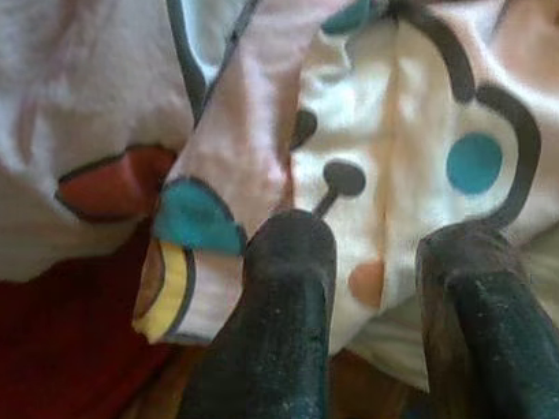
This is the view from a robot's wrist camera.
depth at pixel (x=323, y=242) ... 9 centimeters
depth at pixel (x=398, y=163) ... 24 centimeters
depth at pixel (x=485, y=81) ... 23 centimeters
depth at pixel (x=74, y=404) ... 55 centimeters
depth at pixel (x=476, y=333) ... 6 centimeters
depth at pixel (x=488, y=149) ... 23 centimeters
